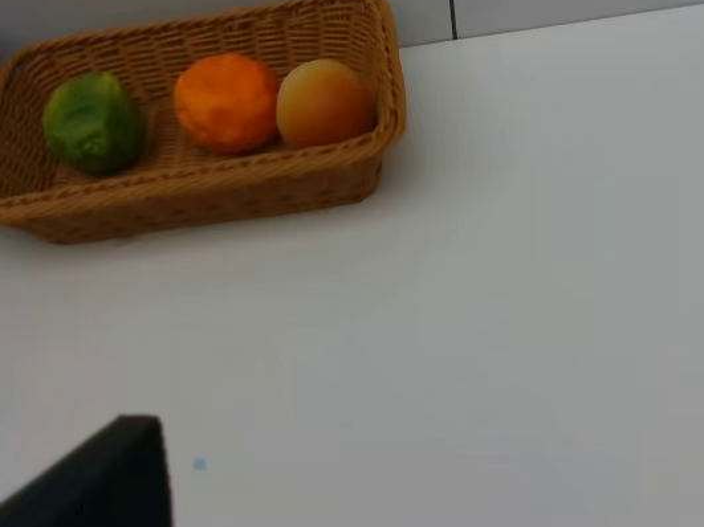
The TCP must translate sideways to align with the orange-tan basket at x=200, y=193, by 14.1 centimeters to the left.
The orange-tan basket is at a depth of 49.7 centimeters.
